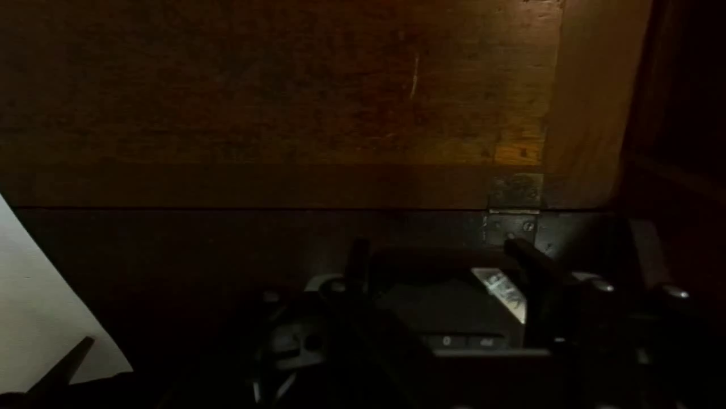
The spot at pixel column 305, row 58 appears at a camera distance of 0.310m.
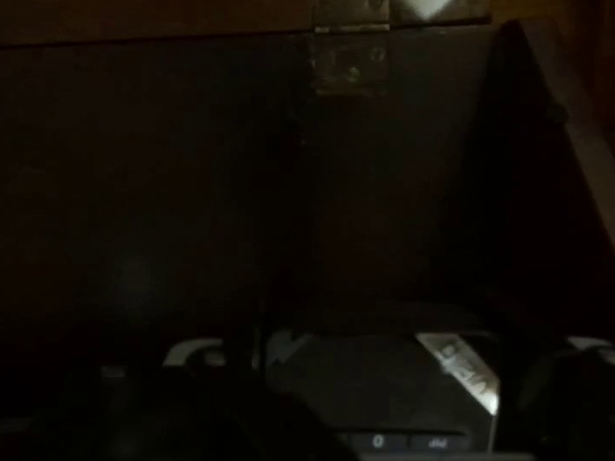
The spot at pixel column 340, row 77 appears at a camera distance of 0.360m.
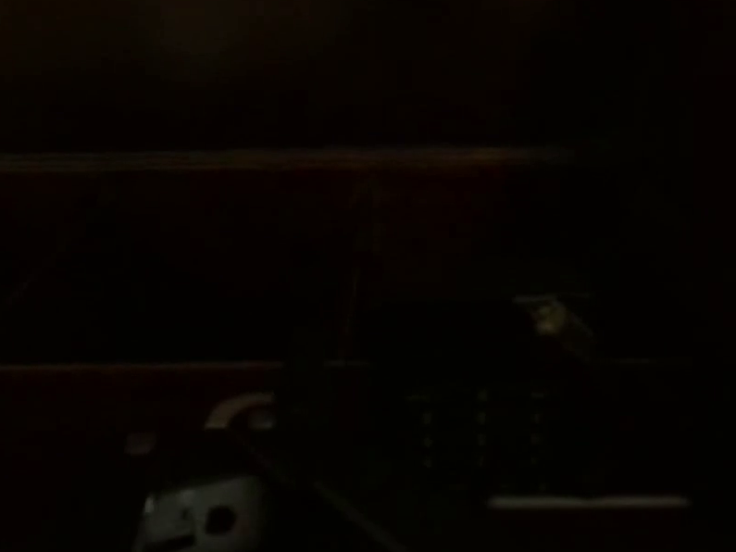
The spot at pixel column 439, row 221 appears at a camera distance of 0.324m.
